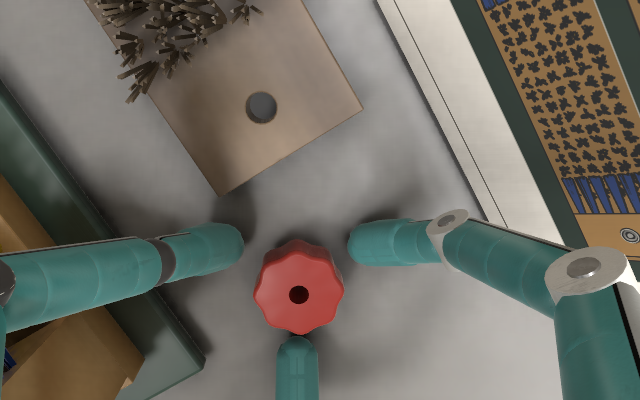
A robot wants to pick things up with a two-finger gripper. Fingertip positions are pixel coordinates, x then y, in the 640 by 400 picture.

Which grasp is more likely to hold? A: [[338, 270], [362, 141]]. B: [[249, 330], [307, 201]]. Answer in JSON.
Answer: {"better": "B", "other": "finger_hits_object"}

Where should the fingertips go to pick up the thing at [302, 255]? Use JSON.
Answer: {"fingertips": [[227, 276], [370, 275]]}

